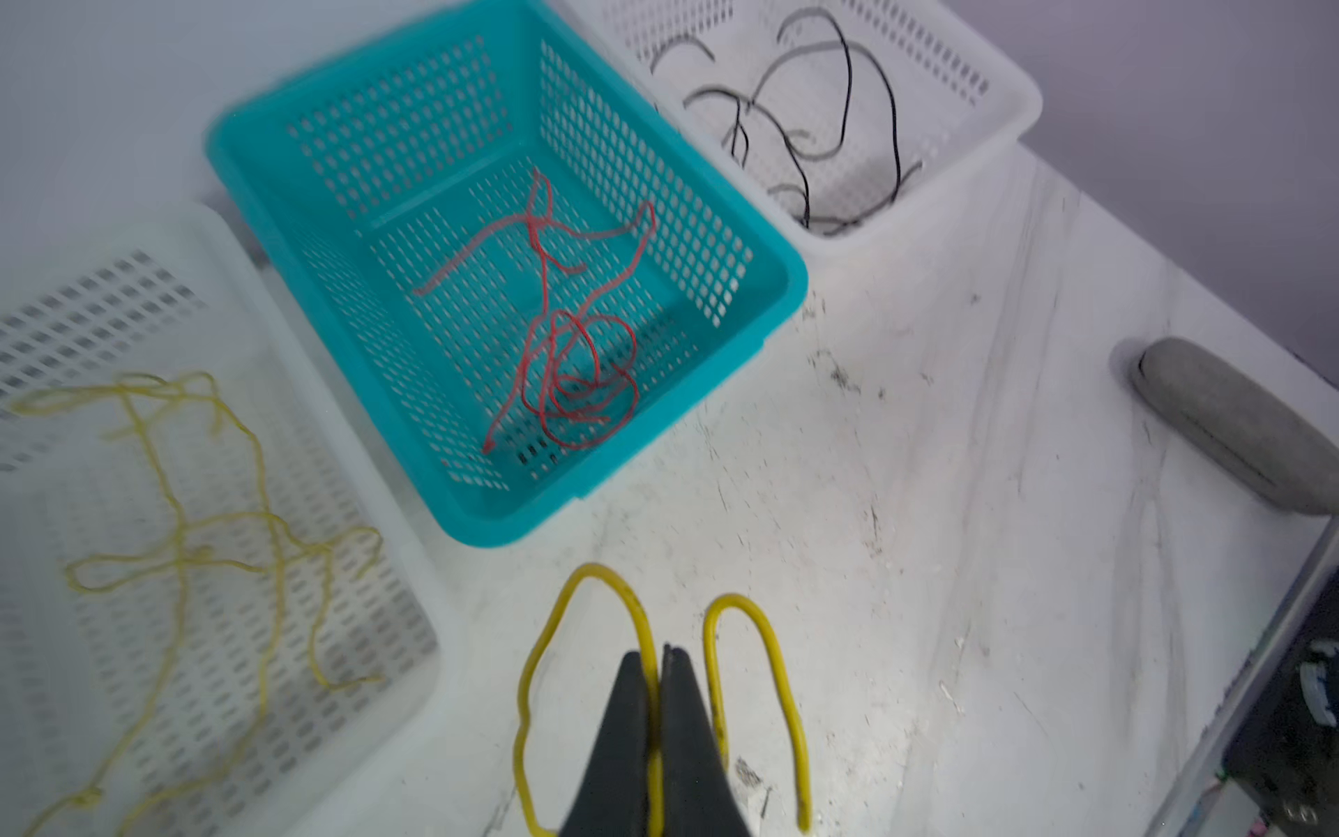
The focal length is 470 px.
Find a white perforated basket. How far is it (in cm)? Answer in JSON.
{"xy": [137, 303], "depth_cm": 31.7}
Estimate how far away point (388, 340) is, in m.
0.335
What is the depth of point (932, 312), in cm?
42.3
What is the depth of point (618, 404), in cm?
37.5
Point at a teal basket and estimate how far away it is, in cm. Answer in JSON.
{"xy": [369, 164], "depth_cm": 38.9}
